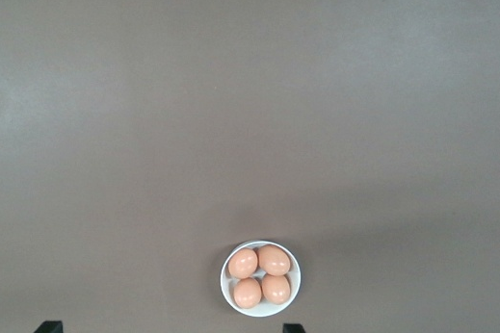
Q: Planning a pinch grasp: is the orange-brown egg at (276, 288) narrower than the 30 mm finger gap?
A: No
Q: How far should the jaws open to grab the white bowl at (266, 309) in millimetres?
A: 118
